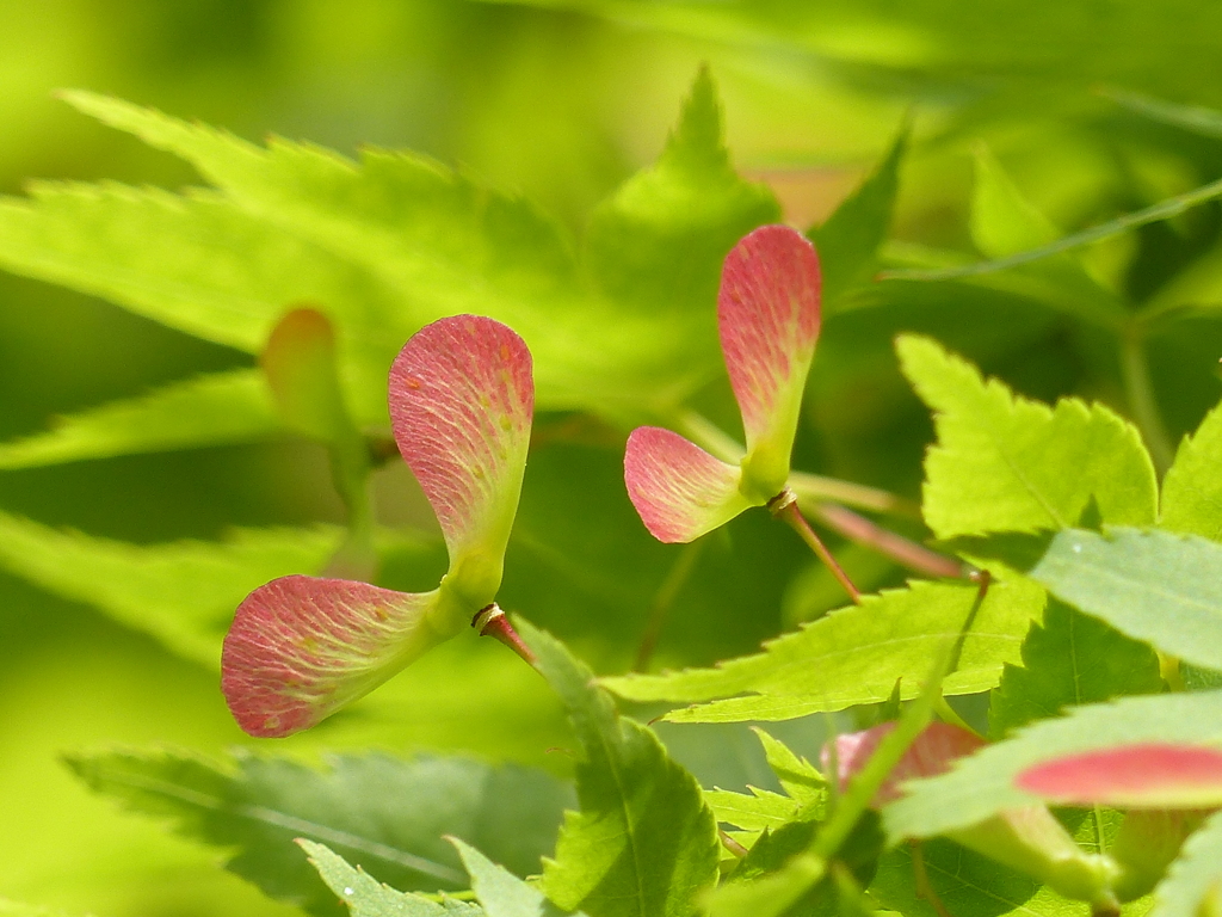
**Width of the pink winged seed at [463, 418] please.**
7 millimeters

